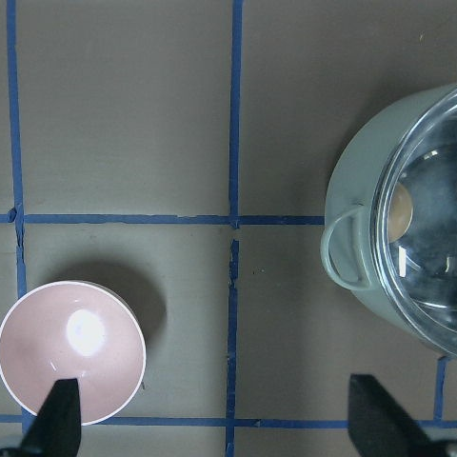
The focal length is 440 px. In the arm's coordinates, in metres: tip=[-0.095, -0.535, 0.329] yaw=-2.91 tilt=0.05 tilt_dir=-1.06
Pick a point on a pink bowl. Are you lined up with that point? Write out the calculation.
Pink bowl: pixel (69, 328)
Going straight down, the gripper lands at: (194, 260)
Gap right in the picture: about -0.142 m
Gap up in the picture: about -0.074 m
Picture right, in the arm's axes = (cos(yaw), sin(yaw)) = (cos(-2.91), sin(-2.91)) = (-0.973, -0.230)
Picture up, in the arm's axes = (-sin(yaw), cos(yaw)) = (0.230, -0.973)
Move = gap right * picture right + gap up * picture up = -0.142 * (-0.973, -0.230) + (-0.074) * (0.230, -0.973) = (0.121, 0.105) m
Target = tip + move = (-0.095, -0.535) + (0.121, 0.105) = (0.026, -0.430) m
Length of the move = sqrt(0.121^2 + 0.105^2) = 0.160 m
Lined up (within 0.02 m)? 0.160 >= 0.02, so no
